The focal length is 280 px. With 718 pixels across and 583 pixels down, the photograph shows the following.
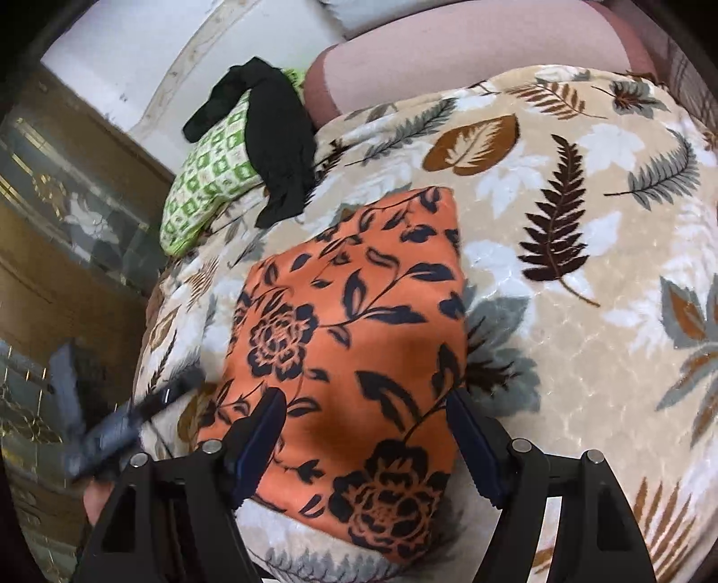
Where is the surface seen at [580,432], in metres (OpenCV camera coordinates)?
(0.141, 0.076, 0.126)

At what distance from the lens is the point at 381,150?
39.5cm

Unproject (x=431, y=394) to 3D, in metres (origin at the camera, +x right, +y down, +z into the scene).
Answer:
(0.038, 0.044, 0.146)

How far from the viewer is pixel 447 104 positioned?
338 mm

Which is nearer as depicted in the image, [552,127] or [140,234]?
[552,127]

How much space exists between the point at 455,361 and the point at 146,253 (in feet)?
4.21

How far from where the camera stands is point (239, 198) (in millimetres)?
541

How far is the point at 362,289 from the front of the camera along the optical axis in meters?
0.20

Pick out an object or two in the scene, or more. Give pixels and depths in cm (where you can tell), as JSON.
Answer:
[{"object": "green checked pillow", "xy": [211, 180], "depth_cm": 48.2}, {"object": "wooden wall panel", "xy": [53, 215]}, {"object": "black garment", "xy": [277, 147], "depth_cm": 43.5}, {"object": "blanket", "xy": [584, 225], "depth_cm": 18.0}]

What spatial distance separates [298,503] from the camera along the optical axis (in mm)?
143

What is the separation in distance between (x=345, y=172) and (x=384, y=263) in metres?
0.29

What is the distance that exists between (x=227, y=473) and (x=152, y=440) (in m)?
0.52

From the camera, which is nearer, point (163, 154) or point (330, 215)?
point (330, 215)

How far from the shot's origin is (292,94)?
1.527 feet

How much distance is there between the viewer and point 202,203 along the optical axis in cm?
52.7

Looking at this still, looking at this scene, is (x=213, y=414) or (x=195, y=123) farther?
(x=195, y=123)

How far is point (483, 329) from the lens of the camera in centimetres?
19.7

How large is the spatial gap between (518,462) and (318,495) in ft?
0.41
